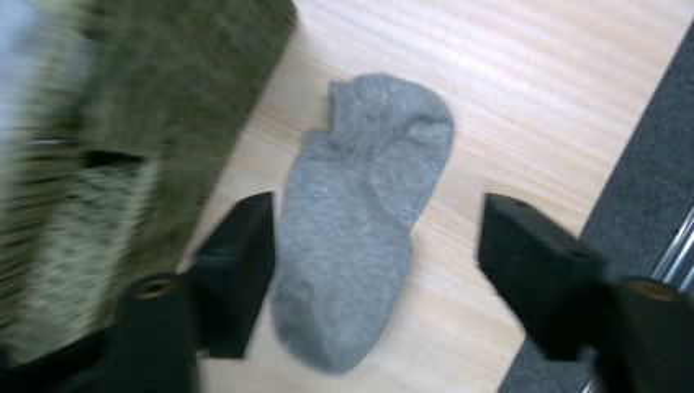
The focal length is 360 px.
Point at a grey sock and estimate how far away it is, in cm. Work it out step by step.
Pixel: (367, 167)
Endpoints: (299, 357), (399, 79)
Span in pixels = √((399 - 299)² + (357 - 79)²) = 295 px
True span ≈ 15.6 cm
Depth = focal length · true span / span in pixels = 360 · 15.6 / 295 = 19.0 cm
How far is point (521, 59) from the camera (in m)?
0.186
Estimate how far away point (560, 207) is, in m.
0.191
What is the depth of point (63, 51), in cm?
7.5
